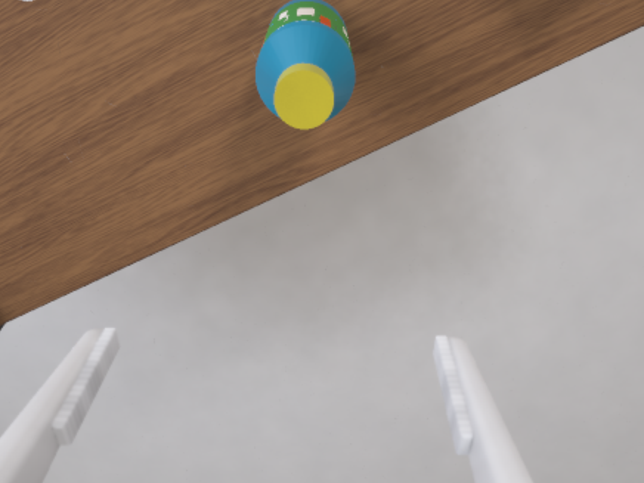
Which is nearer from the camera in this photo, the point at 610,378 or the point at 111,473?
the point at 610,378

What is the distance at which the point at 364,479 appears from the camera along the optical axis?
1796 mm

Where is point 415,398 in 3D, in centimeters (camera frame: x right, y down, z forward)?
(27.7, 46.2, 157.4)

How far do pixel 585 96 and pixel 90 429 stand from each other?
1.62 meters

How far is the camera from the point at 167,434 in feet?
5.44

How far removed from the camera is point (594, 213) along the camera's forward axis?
1227 mm

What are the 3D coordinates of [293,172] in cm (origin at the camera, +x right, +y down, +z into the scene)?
(-2.3, -5.6, 42.6)

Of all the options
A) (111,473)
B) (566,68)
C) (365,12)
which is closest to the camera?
(365,12)

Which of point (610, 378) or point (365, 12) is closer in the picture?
point (365, 12)

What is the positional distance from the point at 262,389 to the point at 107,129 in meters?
1.25

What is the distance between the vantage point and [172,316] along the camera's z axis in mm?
1392

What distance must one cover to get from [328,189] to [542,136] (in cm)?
47.0

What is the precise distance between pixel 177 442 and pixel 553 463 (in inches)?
48.00

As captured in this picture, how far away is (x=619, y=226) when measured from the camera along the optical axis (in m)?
1.25

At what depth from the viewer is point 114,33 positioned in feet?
1.20

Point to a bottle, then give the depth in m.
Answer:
(306, 64), 0.265 m

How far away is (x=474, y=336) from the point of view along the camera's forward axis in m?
1.44

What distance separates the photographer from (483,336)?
4.719 feet
